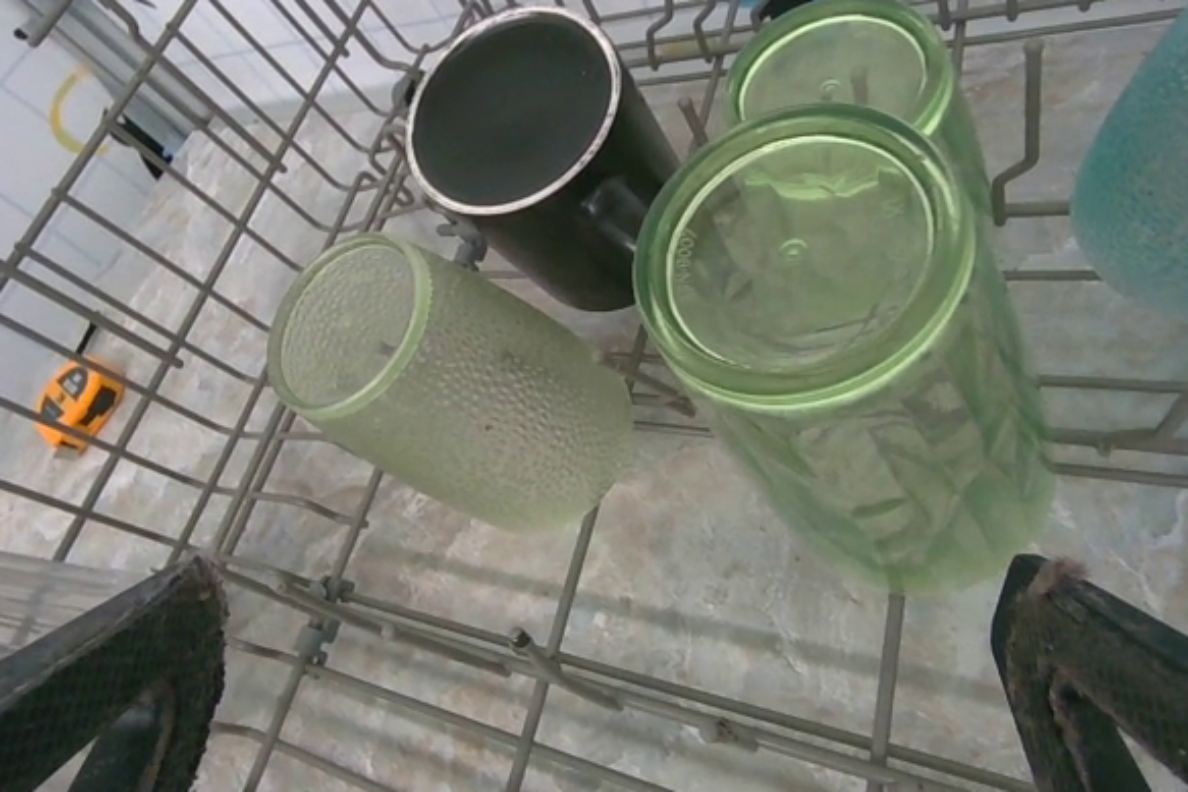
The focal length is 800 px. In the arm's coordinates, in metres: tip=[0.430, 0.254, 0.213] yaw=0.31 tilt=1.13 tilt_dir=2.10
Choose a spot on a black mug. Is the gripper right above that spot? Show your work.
Black mug: pixel (534, 139)
Where the gripper would land: (869, 766)
Offset right in the image ≈ -0.053 m
Offset up in the image ≈ 0.171 m
Image right, in the arm's axes = (cos(yaw), sin(yaw)) = (cos(0.31), sin(0.31)) = (0.952, 0.305)
Image up, in the arm's axes = (-sin(yaw), cos(yaw)) = (-0.305, 0.952)
Move = offset right × image right + offset up × image up = -0.053 × (0.952, 0.305) + 0.171 × (-0.305, 0.952) = (-0.103, 0.147) m
Goal = tip + move = (0.430, 0.254) + (-0.103, 0.147) = (0.327, 0.401) m
Distance to move = √((-0.103)² + 0.147²) = 0.179 m
Lined up (within 0.02 m)? 0.179 ≥ 0.02, so no
